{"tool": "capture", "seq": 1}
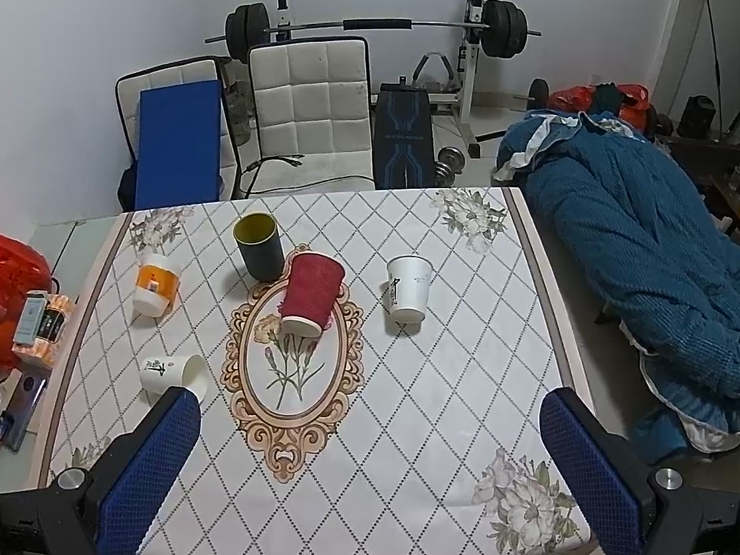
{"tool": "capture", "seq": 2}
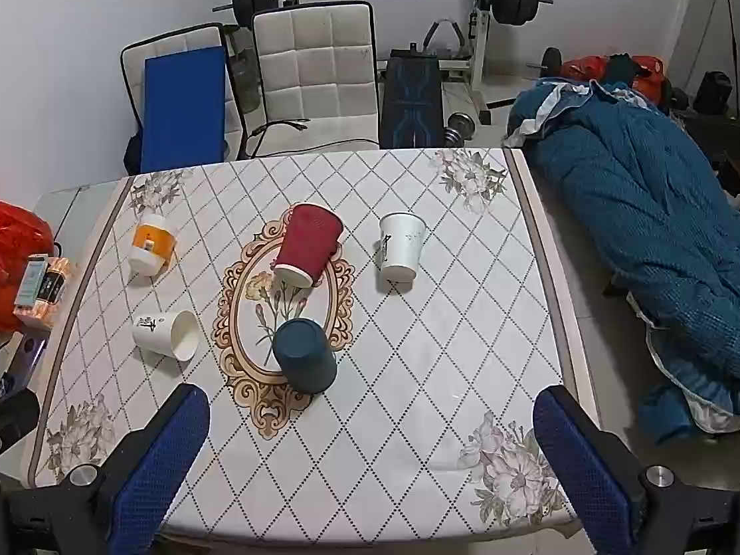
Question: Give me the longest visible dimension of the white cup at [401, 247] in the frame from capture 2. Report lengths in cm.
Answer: 10.1 cm

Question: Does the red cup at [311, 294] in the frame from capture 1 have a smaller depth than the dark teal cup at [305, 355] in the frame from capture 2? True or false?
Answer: false

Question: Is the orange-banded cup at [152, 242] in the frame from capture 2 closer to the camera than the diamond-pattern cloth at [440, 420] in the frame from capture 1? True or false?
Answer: false

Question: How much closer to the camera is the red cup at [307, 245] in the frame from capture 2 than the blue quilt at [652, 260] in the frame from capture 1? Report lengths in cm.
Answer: 51.1 cm

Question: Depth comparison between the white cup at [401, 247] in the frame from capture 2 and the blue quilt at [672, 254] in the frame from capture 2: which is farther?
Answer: the blue quilt

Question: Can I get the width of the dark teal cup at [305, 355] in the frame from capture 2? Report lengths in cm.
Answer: 6.5 cm

